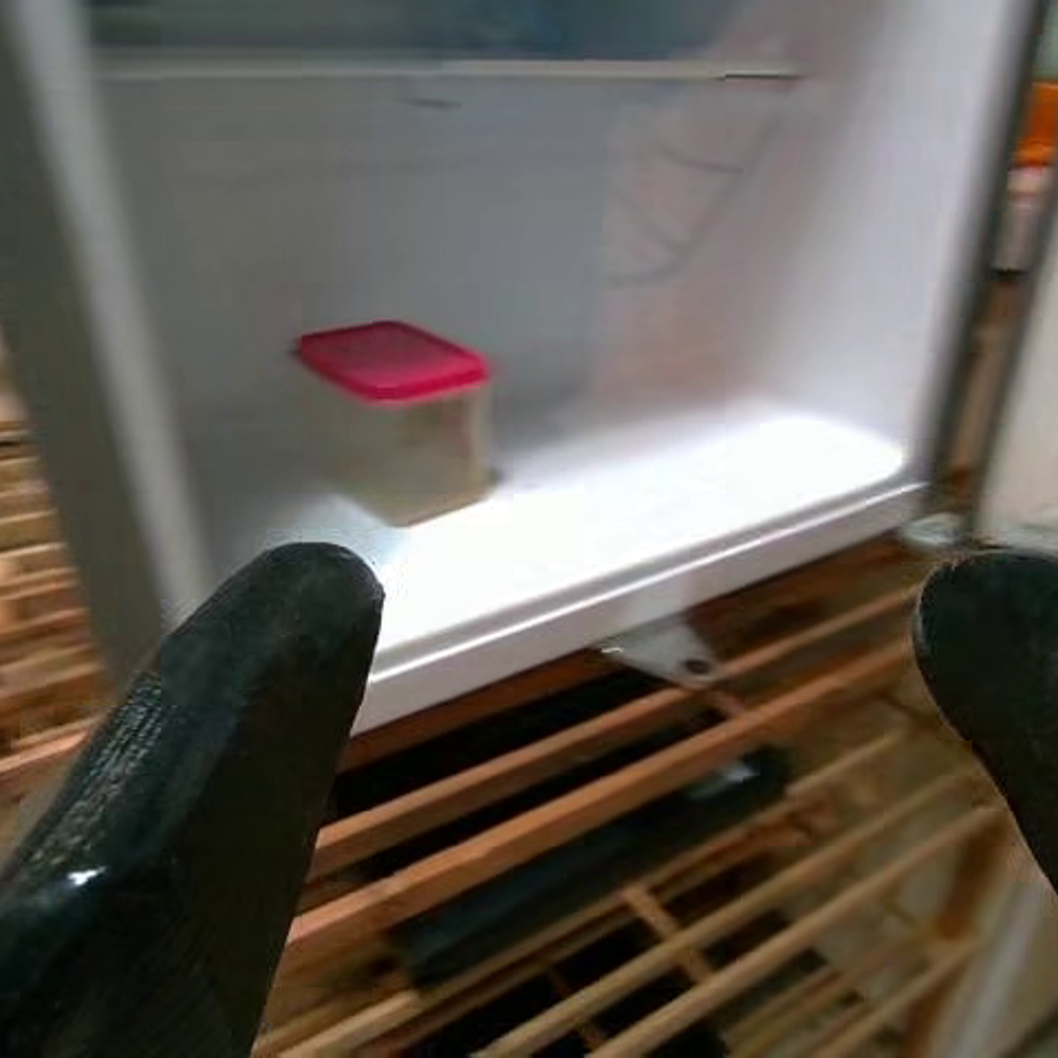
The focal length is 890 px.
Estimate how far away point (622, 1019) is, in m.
0.469
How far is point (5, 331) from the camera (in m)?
0.235
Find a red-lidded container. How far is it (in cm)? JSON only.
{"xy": [391, 417], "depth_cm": 39.4}
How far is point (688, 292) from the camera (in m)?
0.569
